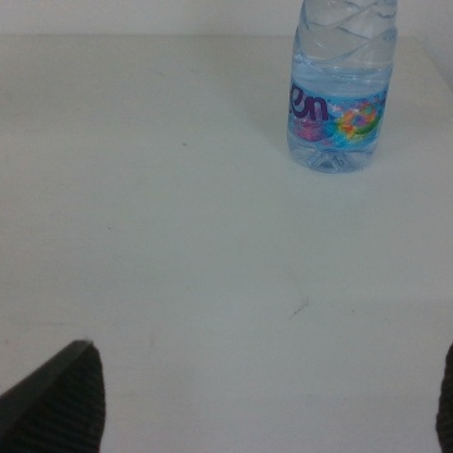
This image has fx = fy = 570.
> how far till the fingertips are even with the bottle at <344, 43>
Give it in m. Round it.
0.26 metres.
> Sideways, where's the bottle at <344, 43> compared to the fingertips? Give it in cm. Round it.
My estimate is 5 centimetres to the right.
